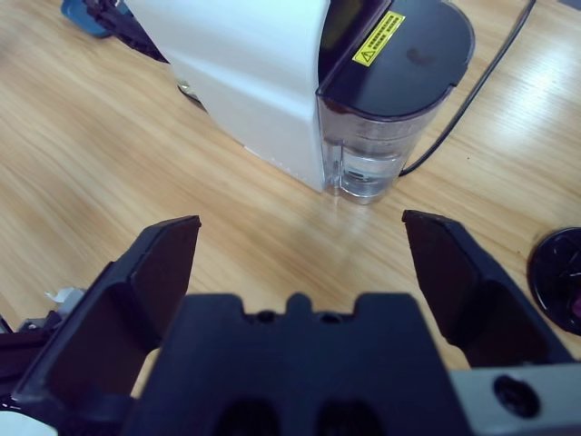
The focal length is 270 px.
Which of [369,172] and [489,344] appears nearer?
[489,344]

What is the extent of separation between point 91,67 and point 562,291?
0.723 metres

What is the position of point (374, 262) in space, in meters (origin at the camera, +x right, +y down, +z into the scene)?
(0.088, 0.036, 0.309)

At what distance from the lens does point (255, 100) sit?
22.2 cm

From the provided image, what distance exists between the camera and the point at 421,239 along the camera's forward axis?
10.7 centimetres

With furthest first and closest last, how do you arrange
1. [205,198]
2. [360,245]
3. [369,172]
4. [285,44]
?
[205,198] > [360,245] > [369,172] > [285,44]

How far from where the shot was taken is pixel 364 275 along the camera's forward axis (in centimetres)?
30.6

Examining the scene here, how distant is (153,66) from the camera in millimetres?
425

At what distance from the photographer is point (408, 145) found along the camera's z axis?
0.681 feet

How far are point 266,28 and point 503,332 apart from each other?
18.4 cm

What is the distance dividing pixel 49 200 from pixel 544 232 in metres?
0.645

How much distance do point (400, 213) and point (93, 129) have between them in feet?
1.533

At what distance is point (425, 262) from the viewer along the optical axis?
10.3 centimetres

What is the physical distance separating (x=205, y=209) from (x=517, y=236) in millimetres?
369

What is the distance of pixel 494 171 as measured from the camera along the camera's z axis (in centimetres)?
31.4

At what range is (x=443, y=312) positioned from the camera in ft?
0.297

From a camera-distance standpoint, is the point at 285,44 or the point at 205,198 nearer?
the point at 285,44

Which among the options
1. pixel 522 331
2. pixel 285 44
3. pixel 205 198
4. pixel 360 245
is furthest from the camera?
pixel 205 198

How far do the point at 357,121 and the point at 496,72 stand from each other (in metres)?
0.307

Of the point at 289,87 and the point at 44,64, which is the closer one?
the point at 289,87

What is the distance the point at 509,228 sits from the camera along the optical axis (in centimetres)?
29.7

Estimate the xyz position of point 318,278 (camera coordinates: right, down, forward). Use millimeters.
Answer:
(23, 55, 312)

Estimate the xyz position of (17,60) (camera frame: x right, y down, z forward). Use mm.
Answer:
(-535, -325, 481)
